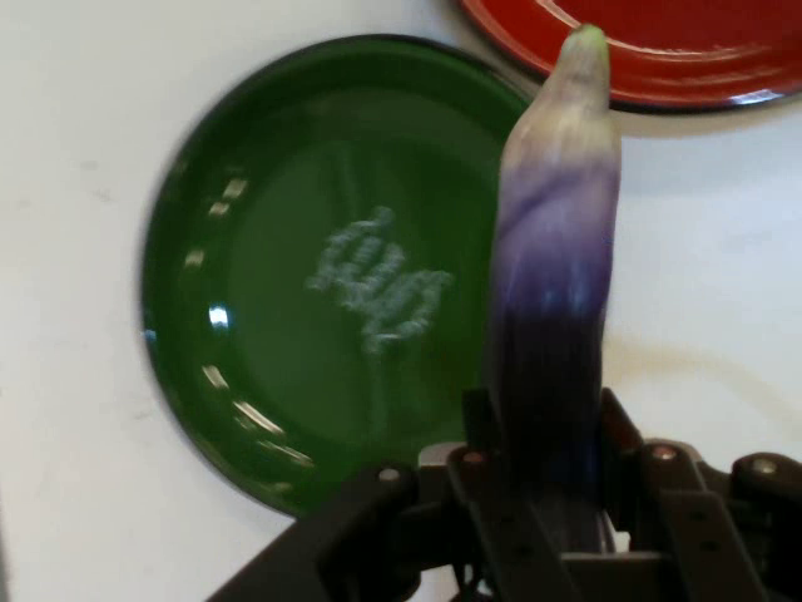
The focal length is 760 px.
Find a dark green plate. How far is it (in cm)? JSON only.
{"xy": [271, 290], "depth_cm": 38.5}
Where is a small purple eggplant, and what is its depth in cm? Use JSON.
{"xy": [554, 290], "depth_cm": 15.5}
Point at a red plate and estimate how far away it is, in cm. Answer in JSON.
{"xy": [664, 70], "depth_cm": 32.9}
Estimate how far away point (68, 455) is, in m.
0.43
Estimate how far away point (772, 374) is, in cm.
32.8
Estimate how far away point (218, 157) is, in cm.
37.4
